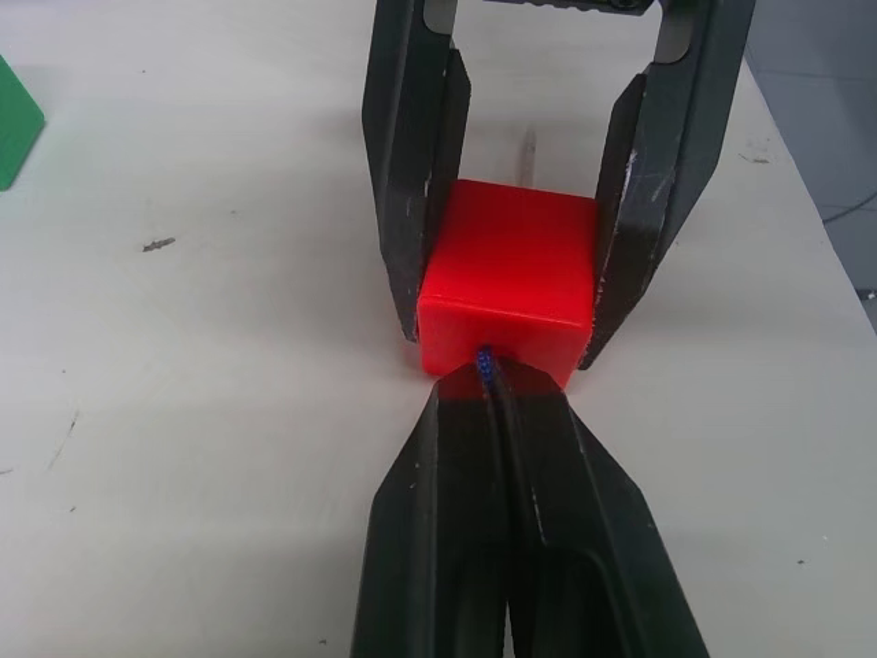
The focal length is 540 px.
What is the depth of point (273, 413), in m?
0.115
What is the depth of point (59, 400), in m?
0.118
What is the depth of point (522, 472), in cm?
6.4
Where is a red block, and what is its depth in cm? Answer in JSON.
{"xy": [510, 273], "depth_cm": 9.5}
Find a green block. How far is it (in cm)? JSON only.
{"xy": [22, 119], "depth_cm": 16.4}
